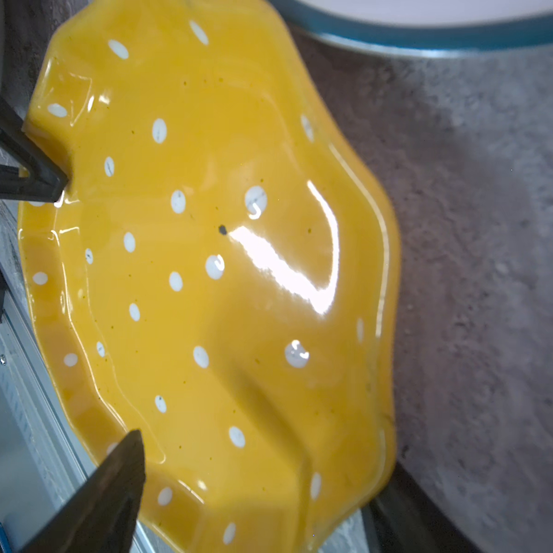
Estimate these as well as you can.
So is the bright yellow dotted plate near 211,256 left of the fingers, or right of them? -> Easy: left.
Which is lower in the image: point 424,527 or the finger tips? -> Point 424,527 is lower in the image.
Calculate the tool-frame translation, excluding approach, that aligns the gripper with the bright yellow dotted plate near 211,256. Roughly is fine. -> Move 0.01 metres left and 0.04 metres up.
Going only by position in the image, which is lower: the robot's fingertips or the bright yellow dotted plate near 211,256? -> In the image, the robot's fingertips appear lower than the bright yellow dotted plate near 211,256.
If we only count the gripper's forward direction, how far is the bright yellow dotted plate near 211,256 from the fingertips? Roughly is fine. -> Around 0.04 metres forward.
